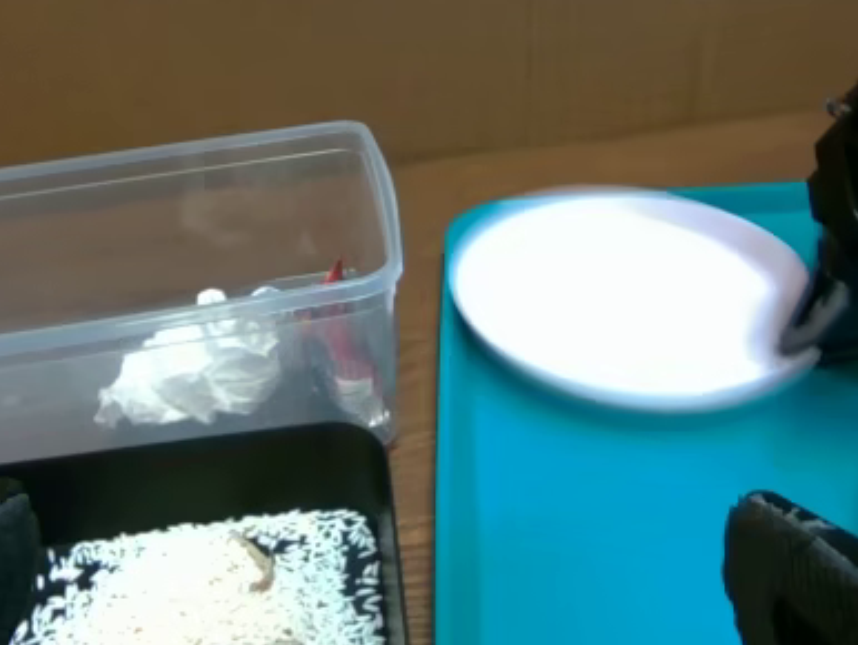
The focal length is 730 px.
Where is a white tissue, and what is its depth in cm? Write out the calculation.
Pixel: (201, 372)
Endpoints: (116, 382), (280, 362)
Size in pixels = √((280 - 116)² + (382 - 362)²) = 165 px
True size ≈ 6.4 cm
Distance = focal length · true size / size in pixels = 730 · 6.4 / 165 = 28.3 cm
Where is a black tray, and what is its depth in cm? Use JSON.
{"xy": [143, 488], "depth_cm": 28.8}
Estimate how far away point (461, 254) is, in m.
0.417
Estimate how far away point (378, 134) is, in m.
0.606
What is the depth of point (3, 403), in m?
0.283
